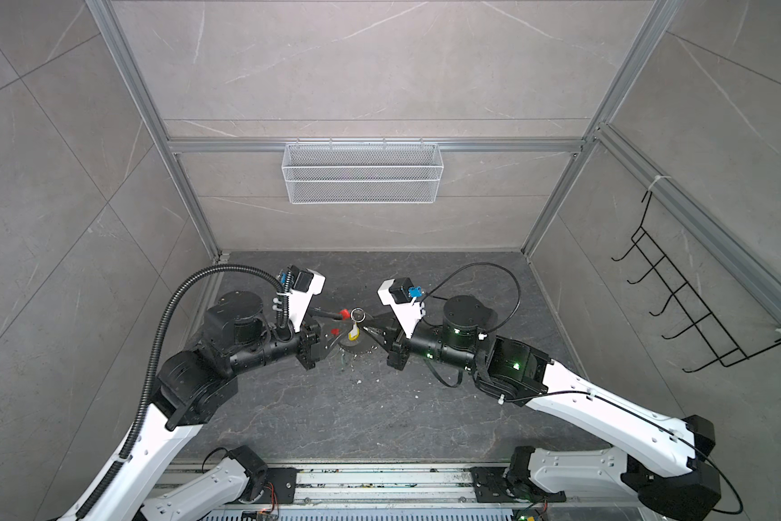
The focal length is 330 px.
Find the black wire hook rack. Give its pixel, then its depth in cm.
(702, 320), 63.9 cm
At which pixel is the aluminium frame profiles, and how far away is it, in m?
(707, 209), 0.640 m
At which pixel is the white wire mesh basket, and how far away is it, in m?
(408, 176), 0.900 m
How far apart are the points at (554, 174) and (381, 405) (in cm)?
86.9
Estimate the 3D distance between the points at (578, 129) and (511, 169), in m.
0.191
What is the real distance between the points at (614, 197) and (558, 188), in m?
0.189
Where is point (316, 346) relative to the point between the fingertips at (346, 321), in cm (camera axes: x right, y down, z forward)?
-4.2, 2.9, -7.0
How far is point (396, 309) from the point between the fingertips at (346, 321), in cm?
10.5
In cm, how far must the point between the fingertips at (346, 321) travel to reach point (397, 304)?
11.0
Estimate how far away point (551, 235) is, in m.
1.165
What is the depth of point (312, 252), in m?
1.228
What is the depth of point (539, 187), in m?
1.057
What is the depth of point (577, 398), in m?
0.431
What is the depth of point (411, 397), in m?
0.890
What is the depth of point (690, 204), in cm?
65.2
